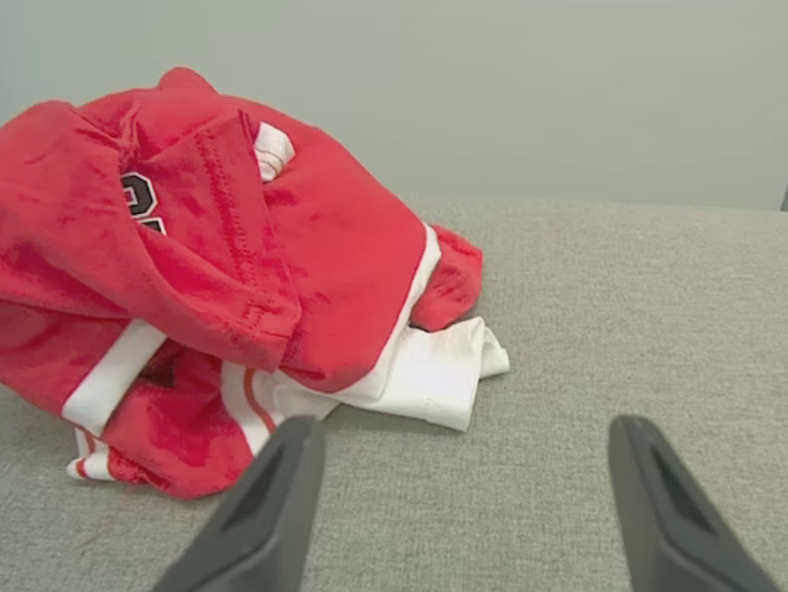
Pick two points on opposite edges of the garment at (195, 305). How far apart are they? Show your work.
True size ≈ 18.9 cm
Edges: (70, 469), (327, 134)
Apparent size = √((327 - 70)² + (469 - 134)²) = 422 px
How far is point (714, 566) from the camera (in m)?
0.076
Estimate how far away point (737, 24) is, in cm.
68.4
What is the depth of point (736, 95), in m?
0.725
